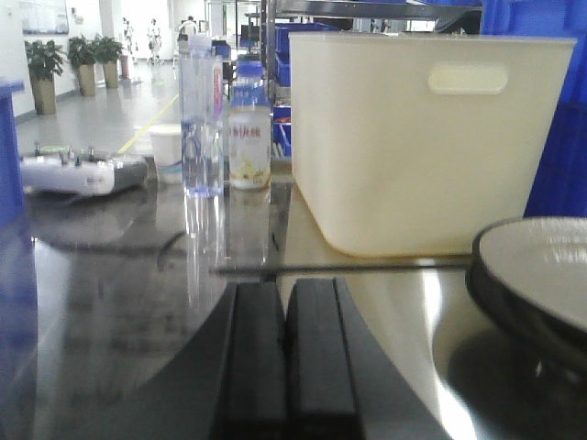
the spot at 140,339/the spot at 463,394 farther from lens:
spot at 140,339
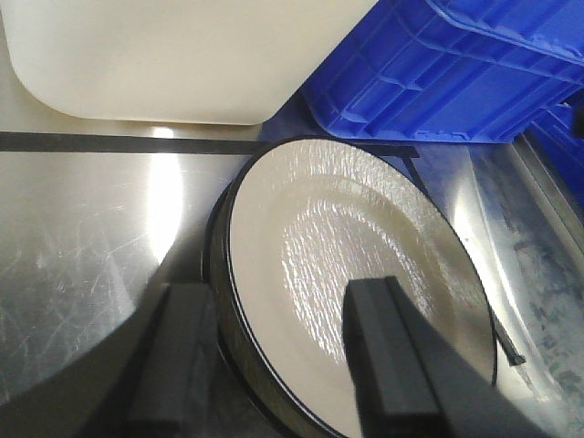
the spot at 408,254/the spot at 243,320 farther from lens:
spot at 408,254
